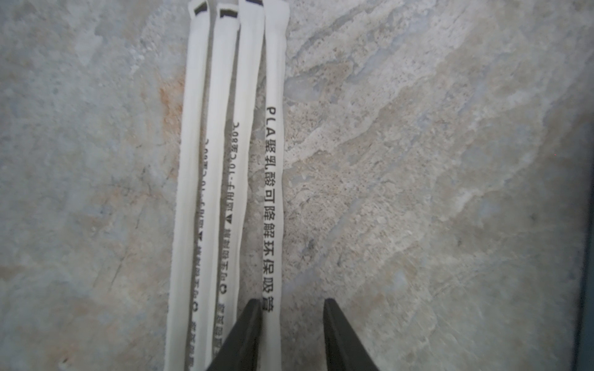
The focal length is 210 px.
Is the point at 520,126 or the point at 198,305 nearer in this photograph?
the point at 198,305

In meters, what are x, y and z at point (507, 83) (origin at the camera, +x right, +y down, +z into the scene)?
(0.123, -0.056, 0.120)

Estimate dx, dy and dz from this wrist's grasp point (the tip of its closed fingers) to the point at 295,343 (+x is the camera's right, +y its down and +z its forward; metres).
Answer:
(0.001, 0.018, 0.003)

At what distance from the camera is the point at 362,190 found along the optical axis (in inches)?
4.26

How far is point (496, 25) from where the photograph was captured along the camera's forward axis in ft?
0.406

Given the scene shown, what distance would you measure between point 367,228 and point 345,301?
0.035m

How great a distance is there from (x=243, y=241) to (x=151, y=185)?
5.3cm

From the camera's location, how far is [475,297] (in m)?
0.105

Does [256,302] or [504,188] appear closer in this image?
[256,302]

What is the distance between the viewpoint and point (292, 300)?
0.328ft

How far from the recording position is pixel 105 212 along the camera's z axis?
0.331 feet

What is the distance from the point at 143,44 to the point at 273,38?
0.070 meters

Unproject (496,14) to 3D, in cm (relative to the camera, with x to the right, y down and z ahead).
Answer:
(12.1, -9.8, 12.5)

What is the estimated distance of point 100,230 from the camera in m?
0.100

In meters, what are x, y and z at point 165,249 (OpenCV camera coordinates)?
(-0.061, 0.028, 0.100)

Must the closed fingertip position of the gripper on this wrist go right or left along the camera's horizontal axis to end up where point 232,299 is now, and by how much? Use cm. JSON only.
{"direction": "left", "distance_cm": 2.9}

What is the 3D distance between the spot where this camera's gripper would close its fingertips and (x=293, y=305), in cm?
0.5

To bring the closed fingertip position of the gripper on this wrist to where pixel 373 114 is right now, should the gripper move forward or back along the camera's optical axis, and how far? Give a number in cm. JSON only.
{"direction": "forward", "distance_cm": 1.8}

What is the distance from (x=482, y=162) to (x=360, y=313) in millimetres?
100

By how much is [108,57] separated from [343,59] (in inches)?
4.96

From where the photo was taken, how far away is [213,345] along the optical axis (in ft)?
0.309

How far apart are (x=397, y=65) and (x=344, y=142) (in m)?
0.053

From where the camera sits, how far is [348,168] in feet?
0.358

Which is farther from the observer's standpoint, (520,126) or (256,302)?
(520,126)

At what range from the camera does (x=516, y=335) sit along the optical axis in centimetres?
10.4
